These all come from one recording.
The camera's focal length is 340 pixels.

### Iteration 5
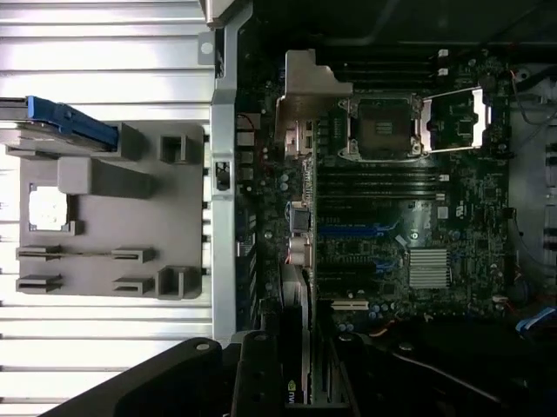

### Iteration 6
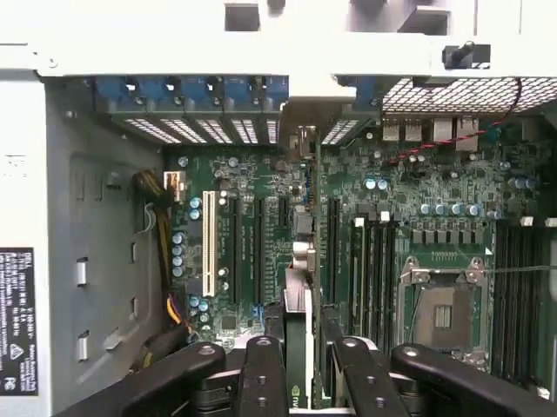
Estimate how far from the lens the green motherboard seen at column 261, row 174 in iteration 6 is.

about 28.9 centimeters

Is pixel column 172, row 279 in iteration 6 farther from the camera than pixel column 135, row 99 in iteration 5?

no

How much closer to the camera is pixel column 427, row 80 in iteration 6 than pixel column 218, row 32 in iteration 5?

10.2 centimeters

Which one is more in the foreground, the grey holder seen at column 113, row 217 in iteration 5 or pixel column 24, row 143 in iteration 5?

pixel column 24, row 143 in iteration 5

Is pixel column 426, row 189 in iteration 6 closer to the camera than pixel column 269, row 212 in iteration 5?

yes

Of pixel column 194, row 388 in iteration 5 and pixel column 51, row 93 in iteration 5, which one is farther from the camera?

pixel column 51, row 93 in iteration 5

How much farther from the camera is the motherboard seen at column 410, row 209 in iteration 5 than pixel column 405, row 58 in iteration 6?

25.0 centimeters

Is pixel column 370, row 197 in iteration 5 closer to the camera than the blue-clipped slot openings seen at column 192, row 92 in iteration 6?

no

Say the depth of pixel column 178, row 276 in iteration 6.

about 28.6 centimeters

